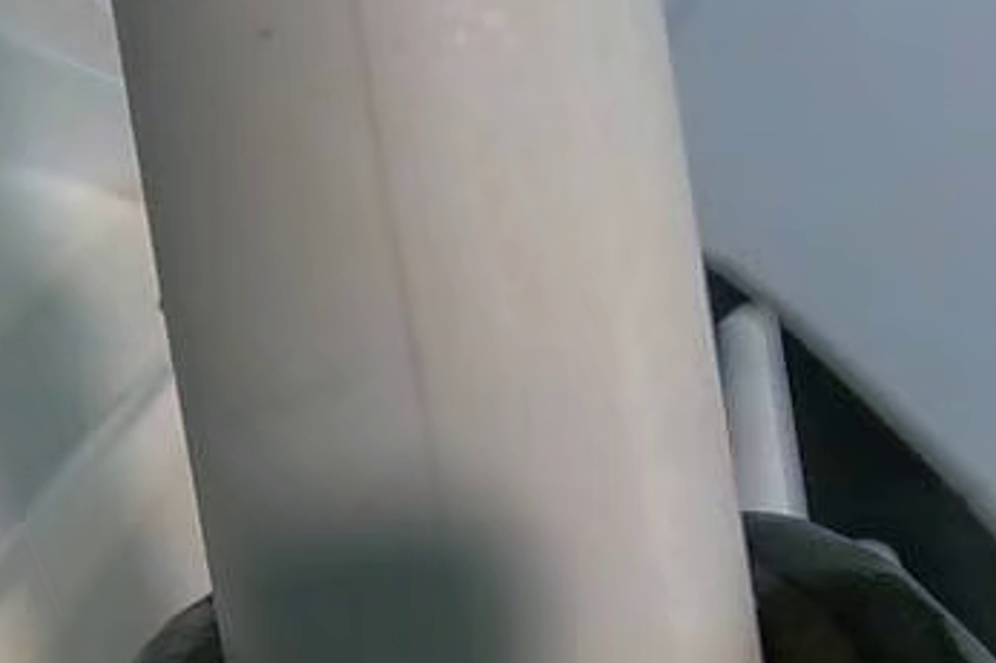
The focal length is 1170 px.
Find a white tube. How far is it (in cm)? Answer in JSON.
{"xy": [388, 4], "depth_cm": 6.3}
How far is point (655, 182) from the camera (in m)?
0.067
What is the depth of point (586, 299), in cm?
6.4
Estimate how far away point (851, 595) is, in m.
0.070
